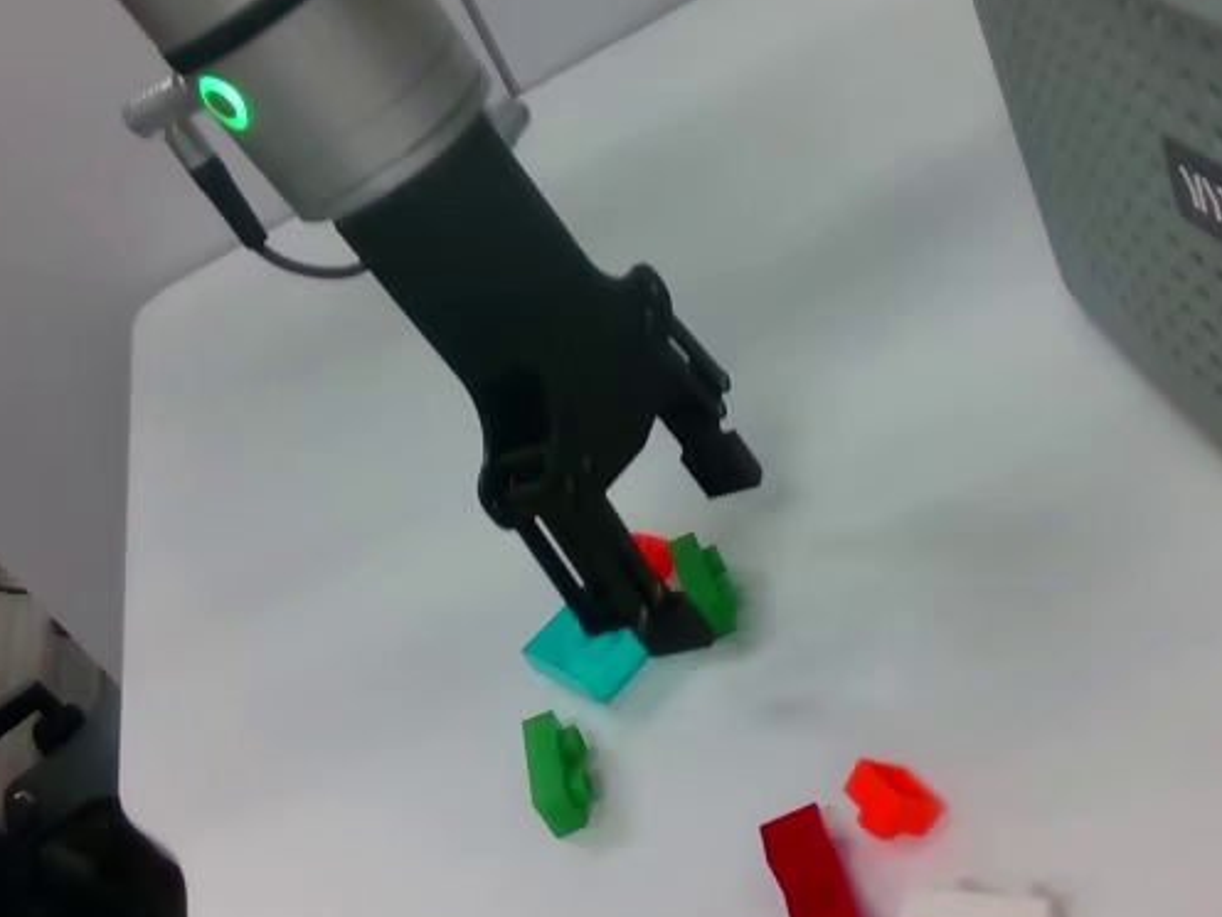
Q1. Suppose the robot is aiming for the small green block @ (555, 748) but is positioned above the separate tiny red block @ (895, 802) by mistake. To fix this, should it move right or left?
A1. left

Q2. After turning the image 90 degrees clockwise, is the teal block @ (594, 666) above or below the separate tiny red block @ (895, 802)?
A2. above

Q3. To move the grey-green storage bin @ (1191, 8) away from the middle of the image, do I slide it left or right?
A3. right

Q4. With x increasing rightward, is the step dx from the grey-green storage bin @ (1191, 8) to the image centre positive?
A4. no

